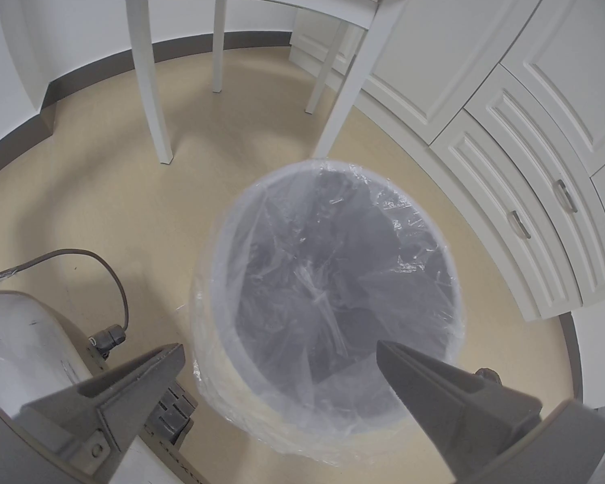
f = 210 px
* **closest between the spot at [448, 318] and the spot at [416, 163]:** spot at [448, 318]
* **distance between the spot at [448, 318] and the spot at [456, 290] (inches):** 1
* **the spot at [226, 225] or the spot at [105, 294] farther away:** spot at [105, 294]
